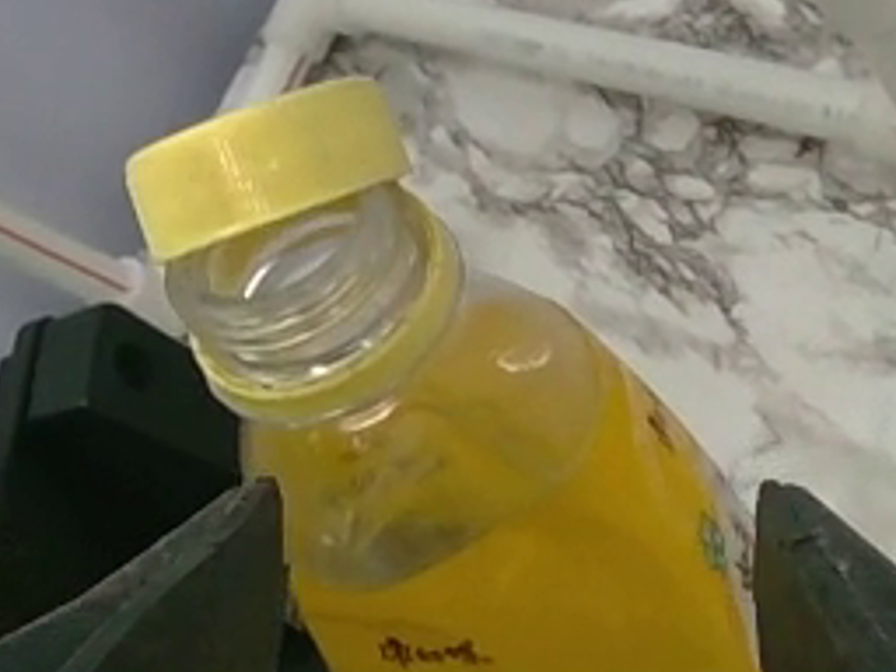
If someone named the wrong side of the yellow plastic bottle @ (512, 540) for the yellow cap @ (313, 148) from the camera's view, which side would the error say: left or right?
right
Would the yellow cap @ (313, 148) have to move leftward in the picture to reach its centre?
no
